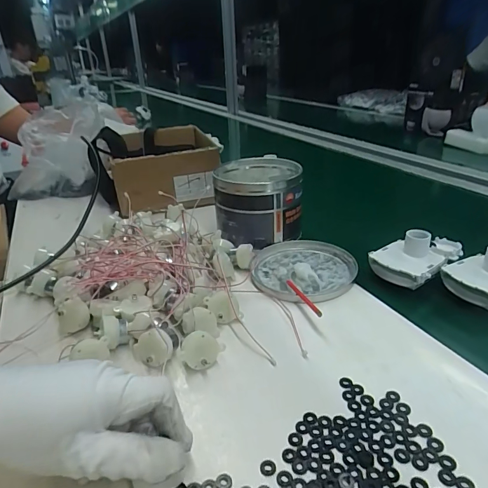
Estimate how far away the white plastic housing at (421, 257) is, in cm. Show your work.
Endpoints: (384, 279), (452, 240)
Physical size ≈ 9.5 cm
Size in pixels = √((452 − 384)² + (279 − 240)²) = 78 px
Focal length ≈ 380 px
Depth = focal length × physical size ÷ size in pixels = 380 × 9.5 ÷ 78 = 46.3 cm
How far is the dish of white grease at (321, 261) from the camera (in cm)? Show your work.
Endpoints: (250, 271), (358, 271)
Physical size ≈ 13.7 cm
Size in pixels = 358 − 250 = 108 px
Depth = focal length × physical size ÷ size in pixels = 380 × 13.7 ÷ 108 = 48.2 cm
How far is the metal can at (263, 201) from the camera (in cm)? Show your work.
Endpoints: (258, 156), (258, 249)
Physical size ≈ 13.8 cm
Size in pixels = 249 − 156 = 93 px
Depth = focal length × physical size ÷ size in pixels = 380 × 13.8 ÷ 93 = 56.4 cm
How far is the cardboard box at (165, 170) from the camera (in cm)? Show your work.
Endpoints: (110, 164), (220, 164)
Physical size ≈ 21.2 cm
Size in pixels = 220 − 110 = 110 px
Depth = focal length × physical size ÷ size in pixels = 380 × 21.2 ÷ 110 = 73.2 cm
